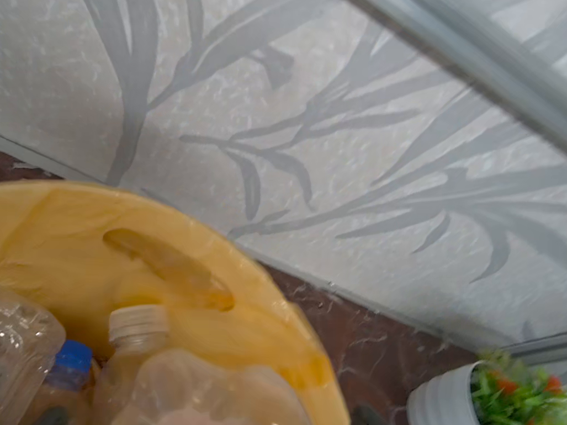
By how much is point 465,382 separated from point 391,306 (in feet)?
0.582

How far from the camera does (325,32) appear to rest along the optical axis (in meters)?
0.361

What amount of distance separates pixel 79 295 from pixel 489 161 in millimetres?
453

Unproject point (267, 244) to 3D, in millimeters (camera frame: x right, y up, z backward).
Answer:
(-31, -49, -610)

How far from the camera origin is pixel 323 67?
0.386 metres

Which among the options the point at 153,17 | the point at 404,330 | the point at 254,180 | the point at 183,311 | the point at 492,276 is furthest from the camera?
the point at 404,330

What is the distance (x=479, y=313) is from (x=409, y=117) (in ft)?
1.507

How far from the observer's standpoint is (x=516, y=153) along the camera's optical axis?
46.8 centimetres

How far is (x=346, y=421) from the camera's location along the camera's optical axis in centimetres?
19.0

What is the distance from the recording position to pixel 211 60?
0.377 m

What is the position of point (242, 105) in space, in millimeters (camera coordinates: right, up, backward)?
(-50, 112, -419)

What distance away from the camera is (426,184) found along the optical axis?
1.664 feet

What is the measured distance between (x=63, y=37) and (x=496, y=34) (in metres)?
0.392

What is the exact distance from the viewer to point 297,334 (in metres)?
0.202

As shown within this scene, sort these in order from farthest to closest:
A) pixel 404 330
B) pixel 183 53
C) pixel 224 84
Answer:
pixel 404 330 > pixel 224 84 > pixel 183 53

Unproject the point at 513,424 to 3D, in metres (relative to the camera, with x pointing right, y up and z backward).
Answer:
(0.274, -0.245, -0.525)

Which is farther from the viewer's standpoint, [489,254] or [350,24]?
[489,254]

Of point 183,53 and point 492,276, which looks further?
point 492,276

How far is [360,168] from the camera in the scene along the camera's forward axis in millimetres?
490

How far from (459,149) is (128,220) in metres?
0.396

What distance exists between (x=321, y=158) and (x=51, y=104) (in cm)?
34.1

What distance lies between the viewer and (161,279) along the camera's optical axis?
21.3cm

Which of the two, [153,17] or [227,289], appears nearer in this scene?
[227,289]
